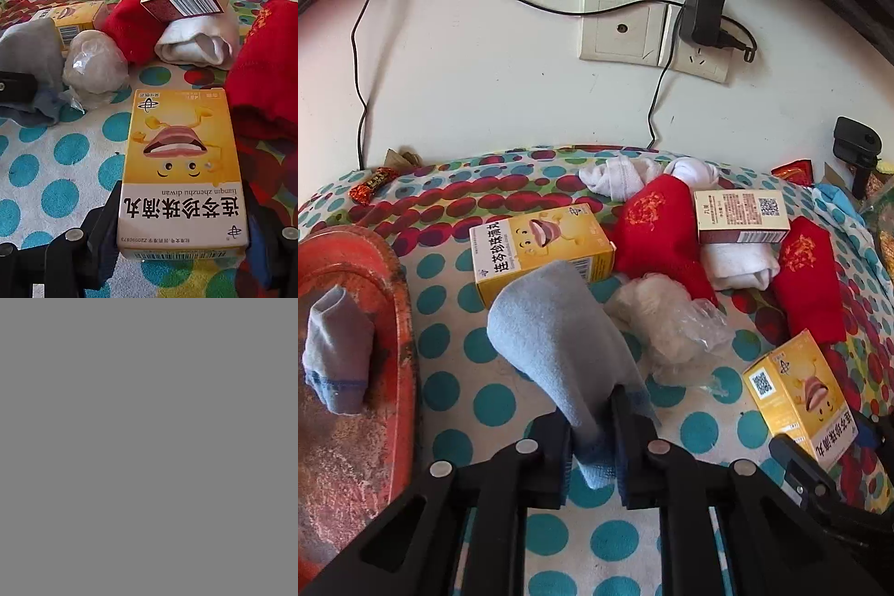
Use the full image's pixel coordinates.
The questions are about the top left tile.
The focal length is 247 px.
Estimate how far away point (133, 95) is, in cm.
17.6
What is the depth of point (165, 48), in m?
0.185
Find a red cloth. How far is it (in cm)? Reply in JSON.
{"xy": [273, 76], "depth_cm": 12.5}
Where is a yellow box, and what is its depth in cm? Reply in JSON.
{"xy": [181, 168], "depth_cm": 10.2}
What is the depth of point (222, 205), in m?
0.092
